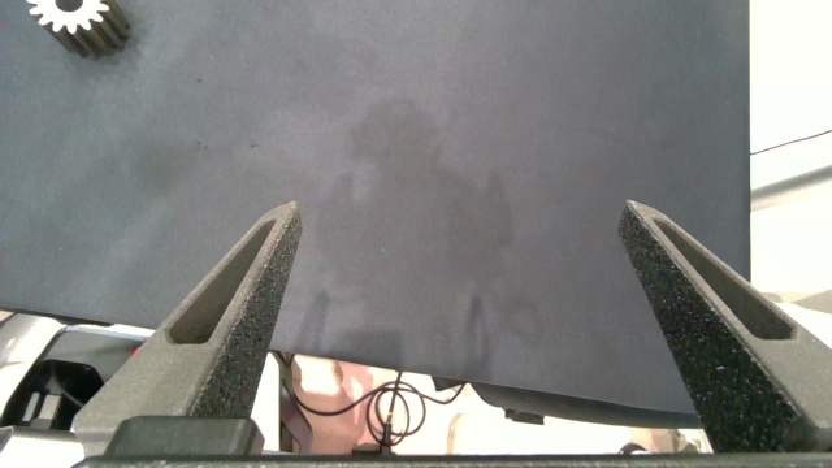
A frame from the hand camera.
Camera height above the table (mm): 278
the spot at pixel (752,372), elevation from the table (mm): 214
